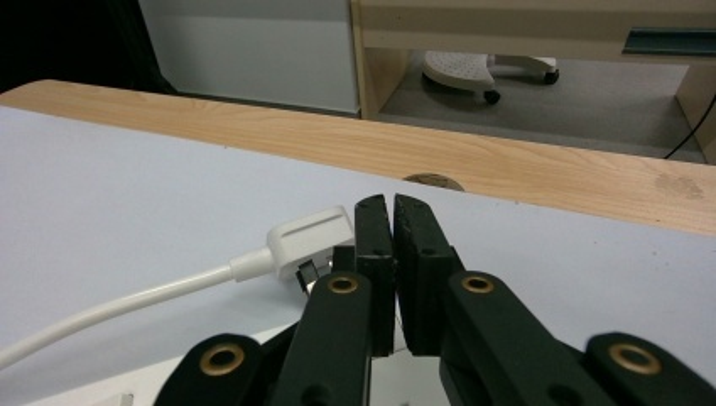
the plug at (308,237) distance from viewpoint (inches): 5.8
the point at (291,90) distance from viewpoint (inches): 57.6
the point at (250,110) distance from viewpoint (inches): 14.3
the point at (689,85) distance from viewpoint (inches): 56.7
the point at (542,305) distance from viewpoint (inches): 6.1
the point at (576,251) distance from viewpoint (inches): 6.9
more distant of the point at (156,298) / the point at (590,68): point at (590,68)
